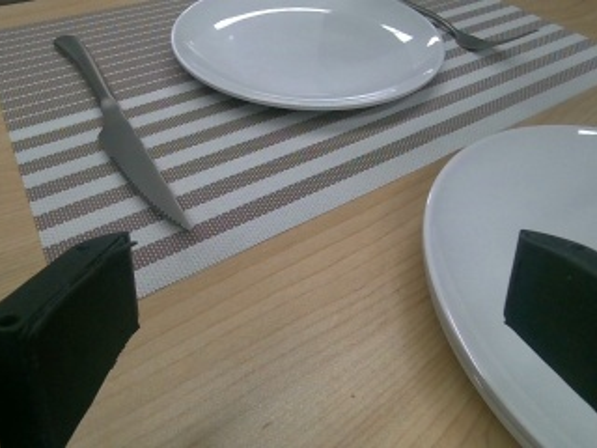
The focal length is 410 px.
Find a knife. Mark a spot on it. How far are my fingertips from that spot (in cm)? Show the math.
Where the fingertips would meet: at (311, 250), depth: about 11.4 cm
Knife: at (120, 142), depth: about 23.1 cm
Forward = object depth - fingertip depth = 23.1 - 11.4 = 11.7 cm
Right of the fingertips: about -10.0 cm
Down from the fingertips: about -5.4 cm
Straight-line distance = sqrt(forward^2 + right^2 + down^2) = sqrt(11.7^2 + (-10.0)^2 + (-5.4)^2) = 16.3 cm
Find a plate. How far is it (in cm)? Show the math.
Position in the image: (318, 55)
Edge pixels: (176, 55), (443, 55)
Size in the image = 443 - 176 = 267 px
True size: about 18.6 cm
Depth = focal length * true size / size in the image = 410 * 18.6 / 267 = 28.6 cm
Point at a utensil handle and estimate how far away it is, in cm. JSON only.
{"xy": [68, 43], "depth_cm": 30.3}
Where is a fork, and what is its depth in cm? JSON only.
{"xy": [474, 43], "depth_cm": 33.3}
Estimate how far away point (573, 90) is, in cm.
29.4
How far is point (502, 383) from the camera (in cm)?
13.1
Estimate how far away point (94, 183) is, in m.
0.216
